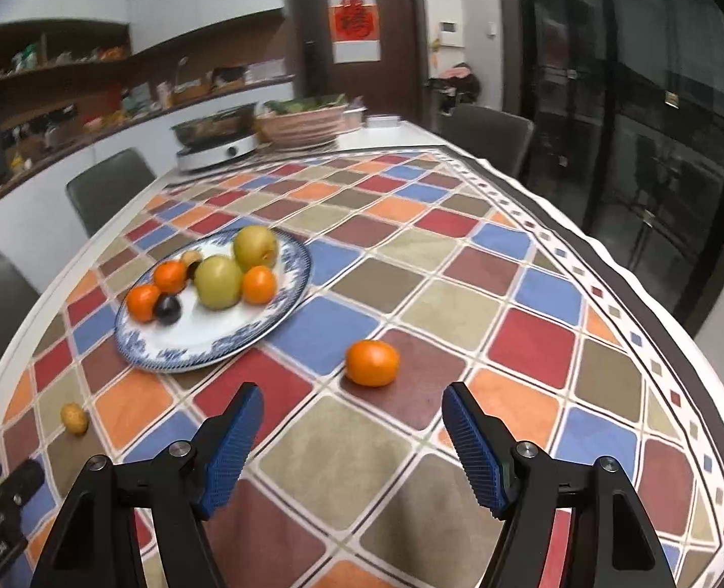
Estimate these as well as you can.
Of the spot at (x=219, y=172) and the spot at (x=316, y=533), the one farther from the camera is the spot at (x=219, y=172).
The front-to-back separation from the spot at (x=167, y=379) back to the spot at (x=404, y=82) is 178.2 centimeters.
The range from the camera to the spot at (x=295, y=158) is 68.0 centimeters.
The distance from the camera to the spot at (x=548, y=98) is 125.8 centimeters.
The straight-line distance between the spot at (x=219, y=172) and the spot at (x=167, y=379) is 63.7 centimeters.
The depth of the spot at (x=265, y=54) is 156.1 centimeters.
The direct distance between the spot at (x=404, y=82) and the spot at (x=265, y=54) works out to 105.3 centimeters.
